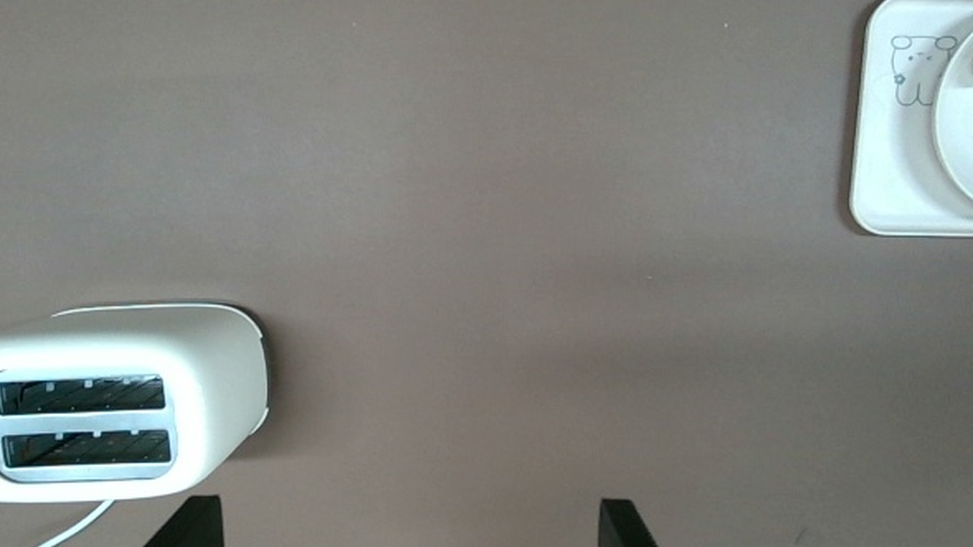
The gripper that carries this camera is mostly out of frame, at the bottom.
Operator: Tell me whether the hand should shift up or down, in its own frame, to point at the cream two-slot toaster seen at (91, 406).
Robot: Down
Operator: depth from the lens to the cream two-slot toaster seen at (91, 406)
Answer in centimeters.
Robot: 51.2 centimeters
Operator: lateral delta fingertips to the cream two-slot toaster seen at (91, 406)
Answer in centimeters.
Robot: Left by 28.0 centimeters
